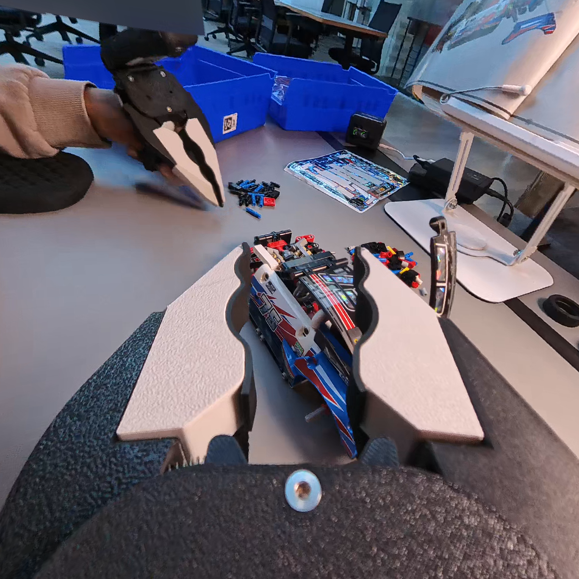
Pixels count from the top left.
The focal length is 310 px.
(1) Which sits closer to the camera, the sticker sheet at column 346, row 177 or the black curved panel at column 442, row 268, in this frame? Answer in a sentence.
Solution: Between the black curved panel at column 442, row 268 and the sticker sheet at column 346, row 177, the nearer to the camera turns out to be the black curved panel.
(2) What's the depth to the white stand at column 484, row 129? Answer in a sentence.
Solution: Relative to the camera, the white stand at column 484, row 129 sits at a depth of 33.2 cm.
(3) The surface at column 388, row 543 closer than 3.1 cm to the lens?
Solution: nope
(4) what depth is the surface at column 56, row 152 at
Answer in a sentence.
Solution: From where the picture was taken, the surface at column 56, row 152 is about 39.3 cm away.
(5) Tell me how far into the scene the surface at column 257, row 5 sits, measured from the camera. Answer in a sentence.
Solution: Relative to the camera, the surface at column 257, row 5 sits at a depth of 376.5 cm.
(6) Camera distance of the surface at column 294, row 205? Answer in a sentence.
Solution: The surface at column 294, row 205 appears at a camera distance of 44.4 cm.
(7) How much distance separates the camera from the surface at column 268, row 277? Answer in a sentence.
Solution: The depth at the surface at column 268, row 277 is 26.3 cm.
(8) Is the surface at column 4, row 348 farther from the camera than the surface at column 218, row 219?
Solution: nope
